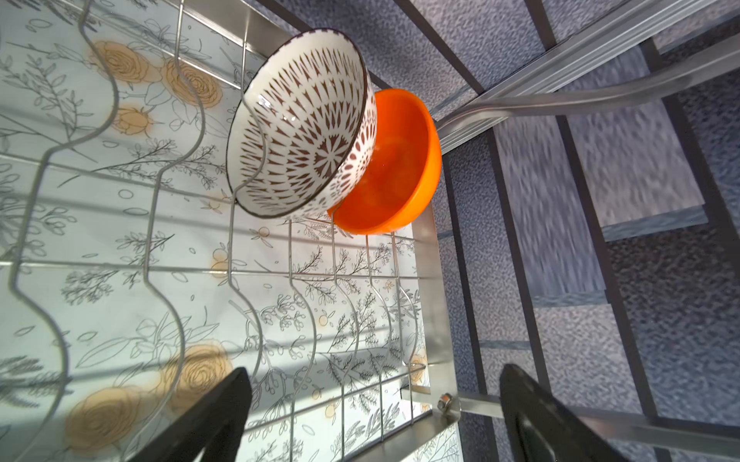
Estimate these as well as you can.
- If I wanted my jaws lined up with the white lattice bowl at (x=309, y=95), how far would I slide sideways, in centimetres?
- Left by 5.0 centimetres
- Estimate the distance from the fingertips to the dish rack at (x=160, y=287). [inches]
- 5.9 inches
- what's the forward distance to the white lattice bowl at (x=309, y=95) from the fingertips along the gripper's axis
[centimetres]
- 15.7 centimetres
